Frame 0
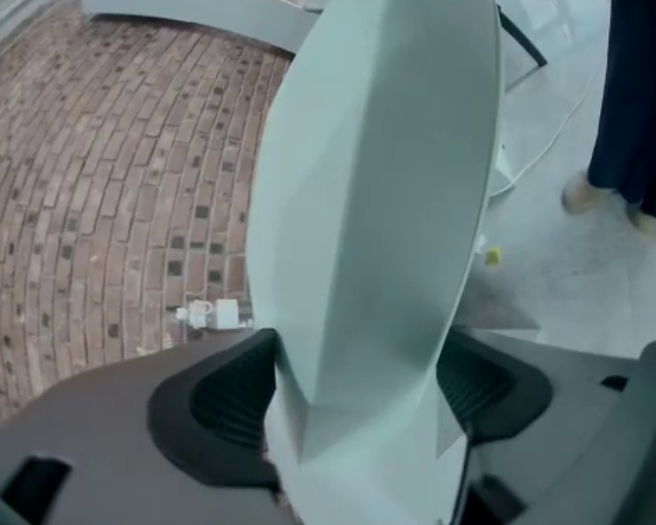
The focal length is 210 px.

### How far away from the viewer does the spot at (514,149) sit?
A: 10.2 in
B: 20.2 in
B

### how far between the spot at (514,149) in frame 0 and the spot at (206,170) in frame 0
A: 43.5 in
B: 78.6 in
A

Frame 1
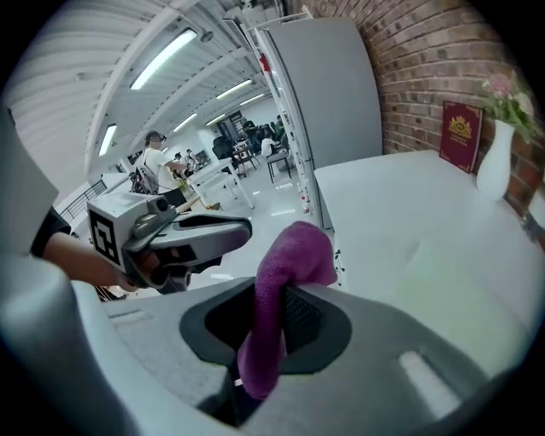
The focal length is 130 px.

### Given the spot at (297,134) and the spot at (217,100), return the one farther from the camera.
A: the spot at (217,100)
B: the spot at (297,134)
A

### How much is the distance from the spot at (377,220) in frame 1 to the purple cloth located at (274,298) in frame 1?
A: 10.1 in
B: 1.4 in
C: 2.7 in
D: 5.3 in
A

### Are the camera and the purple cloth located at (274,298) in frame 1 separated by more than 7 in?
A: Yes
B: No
B

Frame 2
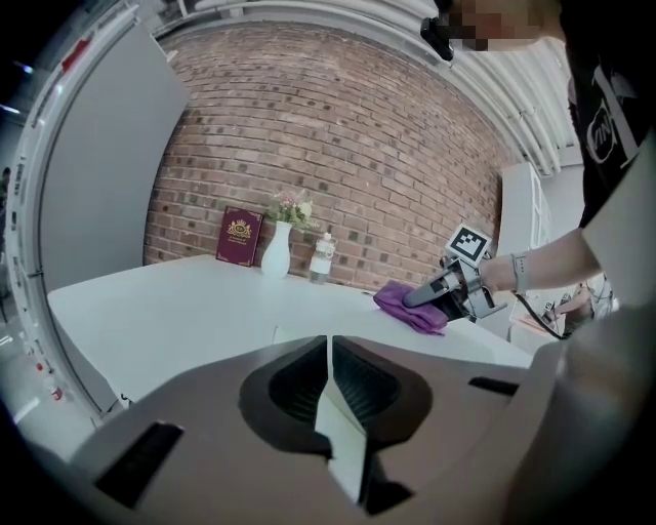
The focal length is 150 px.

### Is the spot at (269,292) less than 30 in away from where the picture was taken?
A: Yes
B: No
A

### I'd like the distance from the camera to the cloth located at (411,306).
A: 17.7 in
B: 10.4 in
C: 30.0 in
B

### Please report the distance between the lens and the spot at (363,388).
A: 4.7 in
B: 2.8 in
B

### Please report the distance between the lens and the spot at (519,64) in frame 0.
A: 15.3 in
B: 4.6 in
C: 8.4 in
A

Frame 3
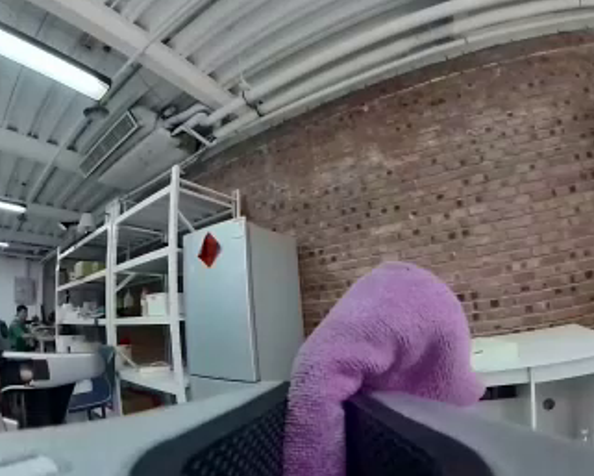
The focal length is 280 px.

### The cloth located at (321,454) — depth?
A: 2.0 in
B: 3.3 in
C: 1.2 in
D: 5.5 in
B

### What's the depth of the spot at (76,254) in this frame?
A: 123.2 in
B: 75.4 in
A

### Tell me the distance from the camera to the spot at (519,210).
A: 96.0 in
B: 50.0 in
B

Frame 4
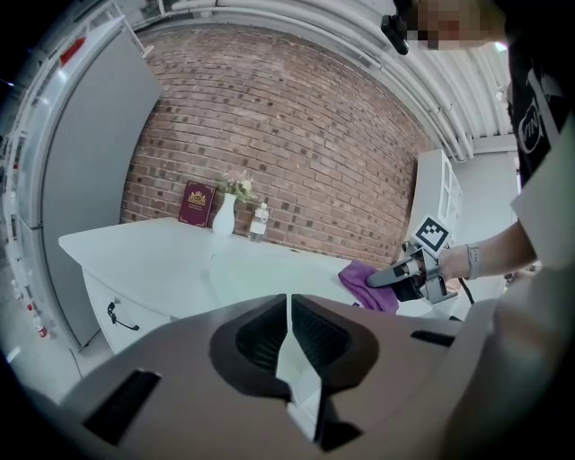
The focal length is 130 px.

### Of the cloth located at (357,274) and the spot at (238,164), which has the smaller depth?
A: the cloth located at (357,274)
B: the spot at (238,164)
A

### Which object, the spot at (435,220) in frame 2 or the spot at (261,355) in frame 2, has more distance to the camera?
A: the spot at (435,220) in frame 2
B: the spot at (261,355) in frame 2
A

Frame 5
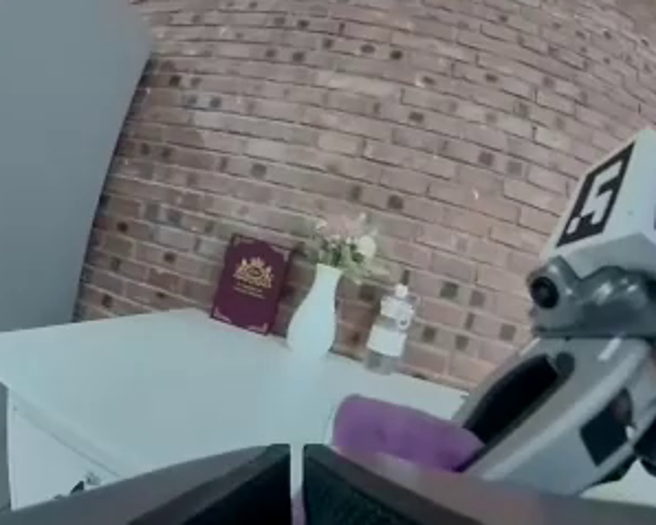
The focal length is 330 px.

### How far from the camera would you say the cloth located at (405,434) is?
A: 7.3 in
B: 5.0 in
B

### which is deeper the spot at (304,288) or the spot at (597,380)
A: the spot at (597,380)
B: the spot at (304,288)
B

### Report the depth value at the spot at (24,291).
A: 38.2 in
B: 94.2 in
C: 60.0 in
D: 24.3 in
D

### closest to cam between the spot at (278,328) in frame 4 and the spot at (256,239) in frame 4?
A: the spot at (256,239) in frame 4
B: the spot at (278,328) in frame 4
B

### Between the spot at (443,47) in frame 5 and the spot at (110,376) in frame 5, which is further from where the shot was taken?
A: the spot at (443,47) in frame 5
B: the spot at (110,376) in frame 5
A

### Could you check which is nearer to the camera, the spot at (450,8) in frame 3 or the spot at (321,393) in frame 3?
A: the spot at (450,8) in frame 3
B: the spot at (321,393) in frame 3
B

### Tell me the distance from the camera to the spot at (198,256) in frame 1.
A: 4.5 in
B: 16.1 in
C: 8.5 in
A

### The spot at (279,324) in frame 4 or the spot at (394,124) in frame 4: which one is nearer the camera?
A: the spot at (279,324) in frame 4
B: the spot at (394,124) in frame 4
A

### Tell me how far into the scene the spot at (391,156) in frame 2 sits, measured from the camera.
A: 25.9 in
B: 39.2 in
A

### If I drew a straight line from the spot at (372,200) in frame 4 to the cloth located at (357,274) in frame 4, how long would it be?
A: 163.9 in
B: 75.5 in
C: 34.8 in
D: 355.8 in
C

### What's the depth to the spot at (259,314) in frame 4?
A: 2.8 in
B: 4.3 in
A

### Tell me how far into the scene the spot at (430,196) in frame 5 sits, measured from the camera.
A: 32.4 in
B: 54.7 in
A

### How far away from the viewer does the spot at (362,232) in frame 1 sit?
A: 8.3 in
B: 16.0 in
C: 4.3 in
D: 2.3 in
A

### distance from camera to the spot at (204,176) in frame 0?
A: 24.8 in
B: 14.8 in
A

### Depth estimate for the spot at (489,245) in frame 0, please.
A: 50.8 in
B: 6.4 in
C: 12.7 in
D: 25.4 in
D

